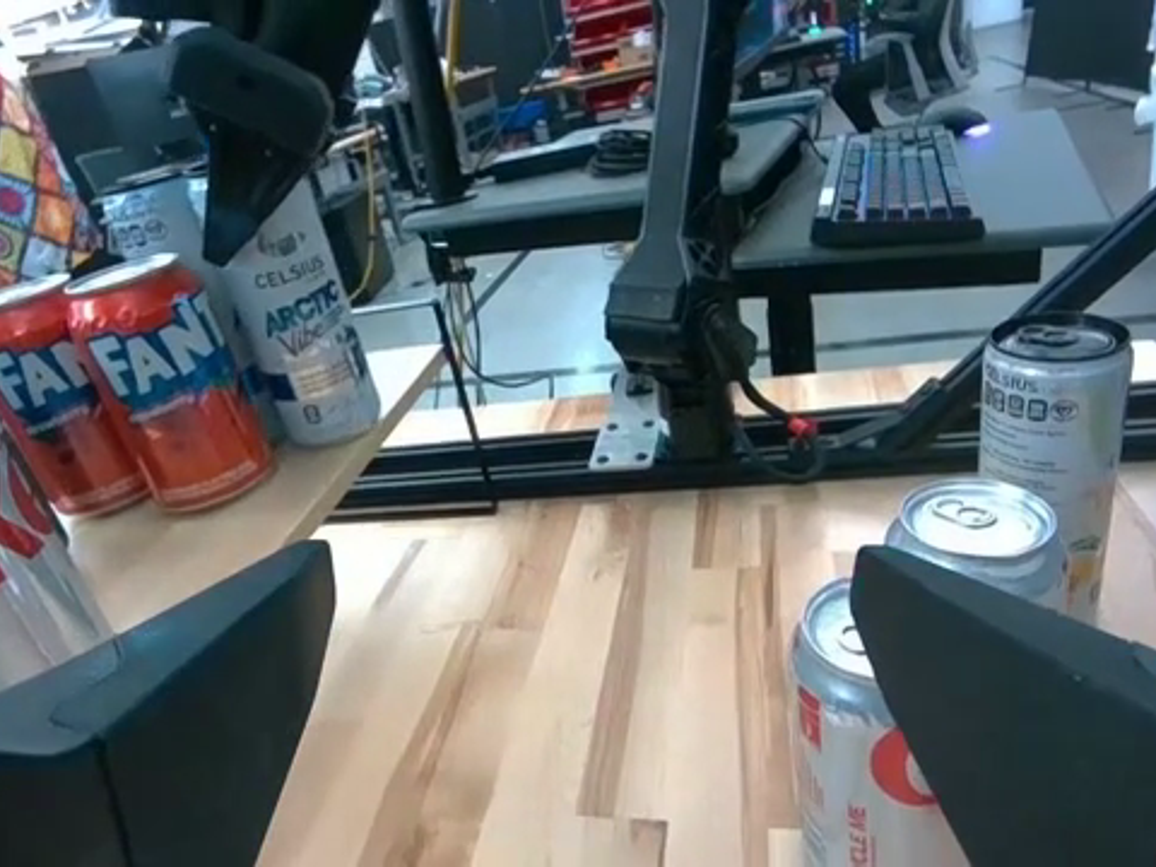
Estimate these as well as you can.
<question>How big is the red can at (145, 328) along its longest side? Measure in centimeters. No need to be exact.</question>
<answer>12 centimeters</answer>
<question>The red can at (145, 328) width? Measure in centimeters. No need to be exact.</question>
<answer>6 centimeters</answer>
